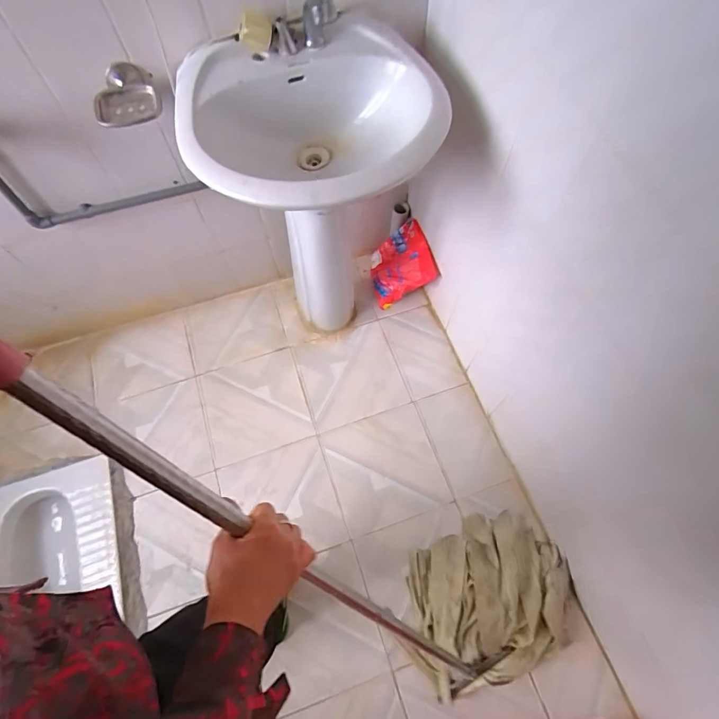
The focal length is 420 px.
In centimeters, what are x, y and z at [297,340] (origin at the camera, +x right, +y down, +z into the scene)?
(-19.8, -6.2, 134.8)

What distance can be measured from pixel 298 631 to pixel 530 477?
2.327 feet

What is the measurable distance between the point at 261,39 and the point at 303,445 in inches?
37.45

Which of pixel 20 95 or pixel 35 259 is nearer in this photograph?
pixel 20 95

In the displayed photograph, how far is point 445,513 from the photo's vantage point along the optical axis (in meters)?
1.128

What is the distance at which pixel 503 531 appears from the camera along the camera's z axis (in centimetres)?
110.8

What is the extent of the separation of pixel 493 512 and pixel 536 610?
23.6 cm

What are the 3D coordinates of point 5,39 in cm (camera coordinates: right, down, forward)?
(-60.8, -54.9, 72.3)

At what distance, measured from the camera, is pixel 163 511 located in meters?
1.165

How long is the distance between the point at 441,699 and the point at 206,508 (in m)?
0.888

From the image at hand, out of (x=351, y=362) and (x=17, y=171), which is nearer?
(x=17, y=171)

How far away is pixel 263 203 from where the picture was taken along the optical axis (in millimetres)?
675

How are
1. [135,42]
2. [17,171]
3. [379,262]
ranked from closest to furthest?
[135,42] < [17,171] < [379,262]

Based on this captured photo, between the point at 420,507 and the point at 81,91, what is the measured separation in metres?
1.198

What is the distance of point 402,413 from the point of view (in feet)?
4.133

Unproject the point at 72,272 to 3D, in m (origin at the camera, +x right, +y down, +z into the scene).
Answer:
(-0.796, -0.240, 1.166)

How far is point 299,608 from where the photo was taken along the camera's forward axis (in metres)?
1.034

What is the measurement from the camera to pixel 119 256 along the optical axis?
1.139 meters

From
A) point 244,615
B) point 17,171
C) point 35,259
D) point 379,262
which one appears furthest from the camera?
point 379,262

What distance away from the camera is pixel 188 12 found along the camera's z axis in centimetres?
86.7

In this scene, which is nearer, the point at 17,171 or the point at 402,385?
the point at 17,171

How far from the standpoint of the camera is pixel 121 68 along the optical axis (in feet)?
2.609

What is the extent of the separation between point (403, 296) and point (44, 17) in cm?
105.3
